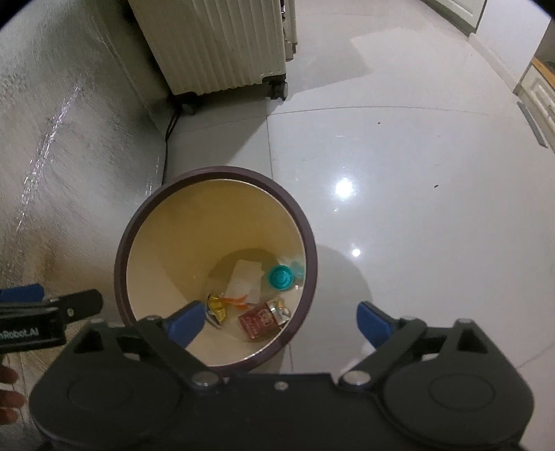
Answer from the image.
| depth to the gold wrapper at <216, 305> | 491 mm |
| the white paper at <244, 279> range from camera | 505 mm |
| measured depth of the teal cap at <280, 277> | 508 mm |
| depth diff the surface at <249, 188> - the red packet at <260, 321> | -163 mm |
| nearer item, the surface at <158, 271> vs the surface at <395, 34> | The surface at <158, 271> |
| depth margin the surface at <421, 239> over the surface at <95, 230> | 185 mm |
